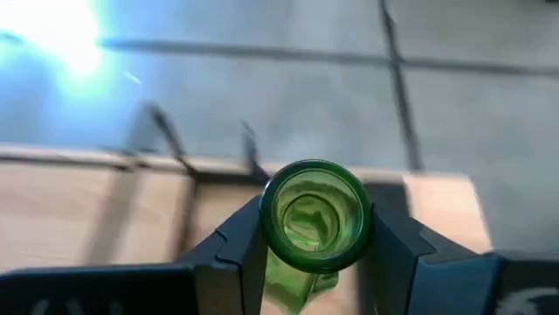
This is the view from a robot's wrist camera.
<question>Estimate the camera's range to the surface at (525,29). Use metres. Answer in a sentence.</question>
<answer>From the lens, the surface at (525,29) is about 2.112m away.</answer>
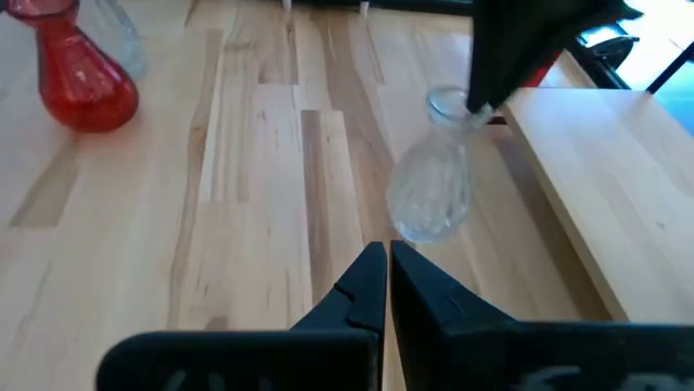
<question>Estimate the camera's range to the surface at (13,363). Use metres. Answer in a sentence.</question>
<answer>From the lens, the surface at (13,363) is about 0.205m away.</answer>
